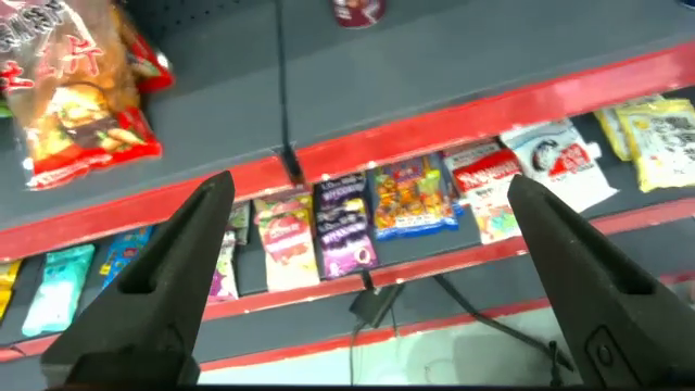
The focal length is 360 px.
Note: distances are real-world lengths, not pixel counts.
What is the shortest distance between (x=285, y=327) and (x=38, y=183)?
81.0 centimetres

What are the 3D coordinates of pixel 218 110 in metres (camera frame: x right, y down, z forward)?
(-0.155, -0.114, 0.431)

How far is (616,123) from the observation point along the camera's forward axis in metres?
0.718

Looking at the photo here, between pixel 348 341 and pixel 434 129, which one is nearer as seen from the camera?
pixel 434 129

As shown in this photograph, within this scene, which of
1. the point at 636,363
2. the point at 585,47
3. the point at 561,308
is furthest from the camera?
the point at 585,47

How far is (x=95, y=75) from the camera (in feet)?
1.299

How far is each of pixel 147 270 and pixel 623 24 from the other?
44.1cm

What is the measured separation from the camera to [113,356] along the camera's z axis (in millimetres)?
63

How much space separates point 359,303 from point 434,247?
0.427 meters

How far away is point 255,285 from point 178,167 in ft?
1.432

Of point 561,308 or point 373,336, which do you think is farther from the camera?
point 373,336

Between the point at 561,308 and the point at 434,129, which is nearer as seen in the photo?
the point at 561,308

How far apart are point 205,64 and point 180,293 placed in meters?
0.484

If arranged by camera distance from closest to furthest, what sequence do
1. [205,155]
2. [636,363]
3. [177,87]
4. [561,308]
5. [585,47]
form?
[636,363], [561,308], [585,47], [205,155], [177,87]

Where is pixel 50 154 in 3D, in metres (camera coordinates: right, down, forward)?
(-0.352, -0.059, 0.420)

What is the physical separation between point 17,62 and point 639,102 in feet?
3.394

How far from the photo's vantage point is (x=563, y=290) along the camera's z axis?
94mm

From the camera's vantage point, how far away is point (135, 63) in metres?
0.468

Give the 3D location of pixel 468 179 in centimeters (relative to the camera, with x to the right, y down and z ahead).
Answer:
(24.7, -4.8, 71.5)

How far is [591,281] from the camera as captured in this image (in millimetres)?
82

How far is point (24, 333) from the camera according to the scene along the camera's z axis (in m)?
0.862

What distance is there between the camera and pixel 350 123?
0.360m

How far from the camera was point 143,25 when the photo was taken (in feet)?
1.782
